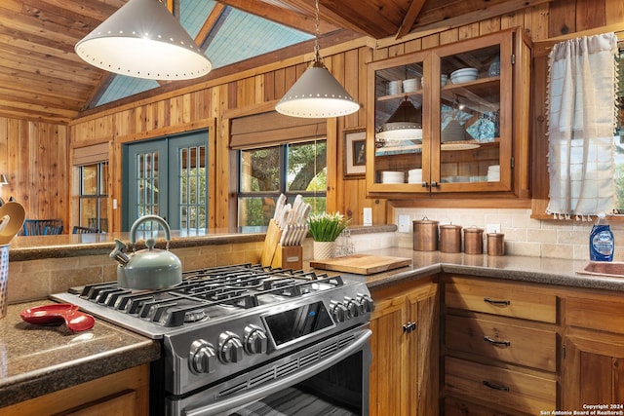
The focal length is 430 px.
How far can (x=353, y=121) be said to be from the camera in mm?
3066

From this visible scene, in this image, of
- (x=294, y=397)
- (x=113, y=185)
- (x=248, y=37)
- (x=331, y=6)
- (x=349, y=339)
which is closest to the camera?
(x=294, y=397)

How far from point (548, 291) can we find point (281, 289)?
1256mm

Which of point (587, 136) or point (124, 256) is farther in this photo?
point (587, 136)

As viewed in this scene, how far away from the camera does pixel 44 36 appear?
490 cm

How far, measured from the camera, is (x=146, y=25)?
119cm

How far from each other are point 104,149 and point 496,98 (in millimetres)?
5027

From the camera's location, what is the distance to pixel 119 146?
5.36 m

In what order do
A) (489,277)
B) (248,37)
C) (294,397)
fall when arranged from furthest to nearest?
1. (248,37)
2. (489,277)
3. (294,397)

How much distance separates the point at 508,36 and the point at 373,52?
1.02m

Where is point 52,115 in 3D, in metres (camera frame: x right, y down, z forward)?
(-3.71, -1.32, 6.11)

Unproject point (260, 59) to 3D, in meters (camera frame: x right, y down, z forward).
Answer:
(-0.45, -1.30, 3.75)

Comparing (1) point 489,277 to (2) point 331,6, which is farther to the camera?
(2) point 331,6

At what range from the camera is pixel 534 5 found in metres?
2.43

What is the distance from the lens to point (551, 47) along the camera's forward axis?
7.77ft

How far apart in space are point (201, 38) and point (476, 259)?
326 centimetres

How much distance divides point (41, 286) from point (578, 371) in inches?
82.0

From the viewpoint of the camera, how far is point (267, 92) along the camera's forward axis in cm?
369

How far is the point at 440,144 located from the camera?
2.46 meters

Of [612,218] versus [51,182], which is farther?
[51,182]

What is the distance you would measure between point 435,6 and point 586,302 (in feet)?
6.48

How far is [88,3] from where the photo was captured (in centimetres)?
452

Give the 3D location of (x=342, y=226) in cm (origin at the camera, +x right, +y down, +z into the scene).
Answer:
(15, 9, 213)
